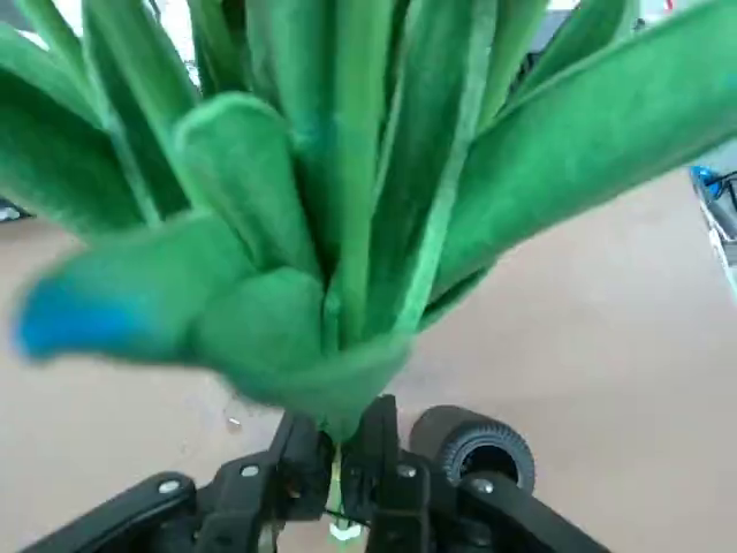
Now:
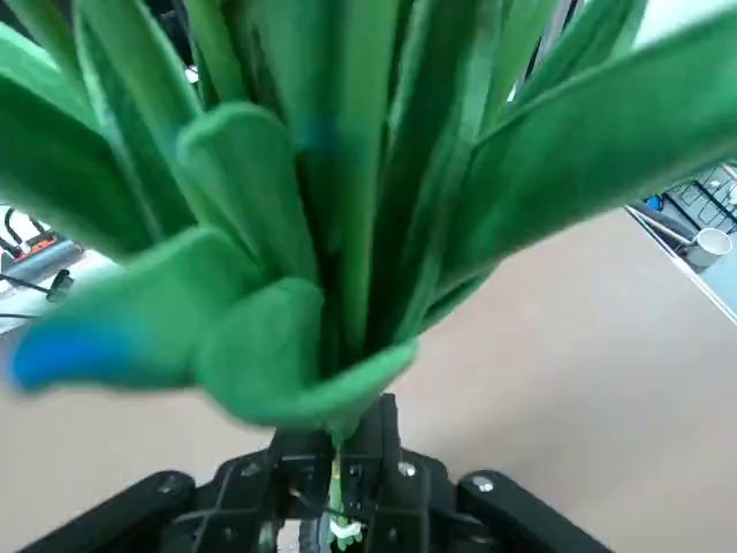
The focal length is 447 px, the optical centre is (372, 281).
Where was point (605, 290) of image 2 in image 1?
[666, 305]
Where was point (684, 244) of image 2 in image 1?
[726, 241]
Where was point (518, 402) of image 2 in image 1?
[567, 376]
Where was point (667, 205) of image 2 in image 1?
[724, 193]
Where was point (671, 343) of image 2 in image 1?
[701, 363]
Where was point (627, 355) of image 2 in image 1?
[663, 363]
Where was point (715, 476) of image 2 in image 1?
[690, 466]
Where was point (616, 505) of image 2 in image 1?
[613, 467]
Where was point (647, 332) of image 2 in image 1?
[686, 349]
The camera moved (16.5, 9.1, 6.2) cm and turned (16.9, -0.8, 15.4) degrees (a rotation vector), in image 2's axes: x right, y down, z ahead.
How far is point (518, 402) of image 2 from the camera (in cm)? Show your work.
Match in image 1: (567, 376)
Lens distortion: small
Without the rotation = (567, 376) rotated by (-16.9, 0.8, -15.4) degrees = (633, 461)
Disparity in x = 633 - 518 = 115 px
Pixels from centre = 633 - 372 = 261 px
Depth = (focal length * move right - pixels from centre * move ahead) / disparity = (447 * 16.5 - 261 * 6.2) / 115 = (7375.5 - 1618.2) / 115 = 5757.3 / 115 = 50.1 cm
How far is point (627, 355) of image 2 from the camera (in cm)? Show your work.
Match in image 1: (663, 363)
Lens distortion: small
Without the rotation = (663, 363) rotated by (-16.9, 0.8, -15.4) degrees = (726, 418)
Disparity in x = 726 - 627 = 99 px
Pixels from centre = 726 - 372 = 354 px
Depth = (focal length * move right - pixels from centre * move ahead) / disparity = (447 * 16.5 - 354 * 6.2) / 99 = (7375.5 - 2194.8) / 99 = 5180.7 / 99 = 52.3 cm
